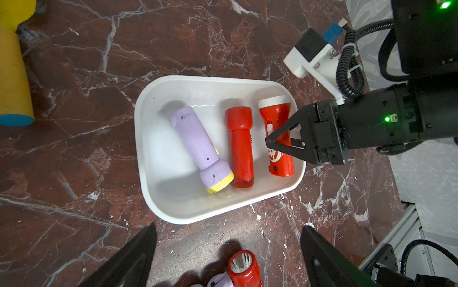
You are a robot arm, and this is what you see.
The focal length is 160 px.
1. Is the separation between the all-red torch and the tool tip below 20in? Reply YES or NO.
YES
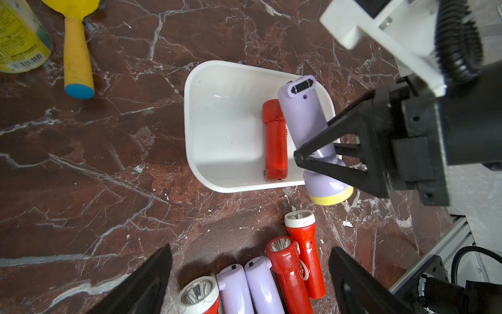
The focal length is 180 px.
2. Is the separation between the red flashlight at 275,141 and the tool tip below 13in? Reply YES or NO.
YES
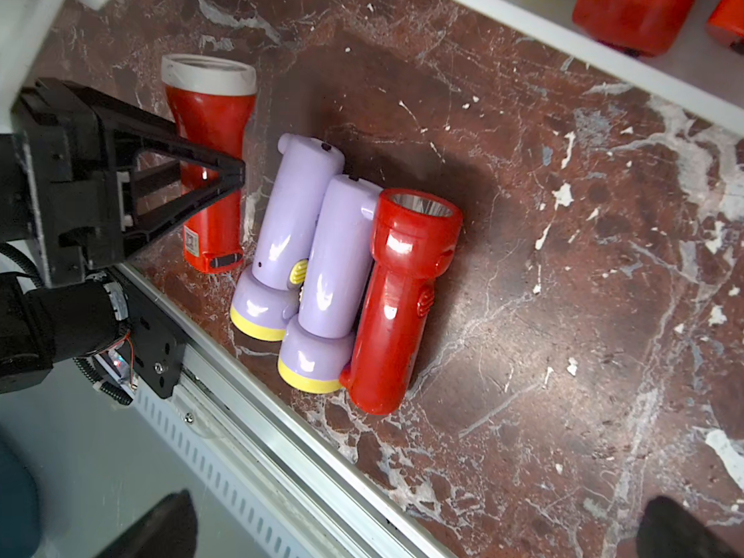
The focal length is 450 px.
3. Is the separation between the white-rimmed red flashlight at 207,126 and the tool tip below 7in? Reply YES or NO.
NO
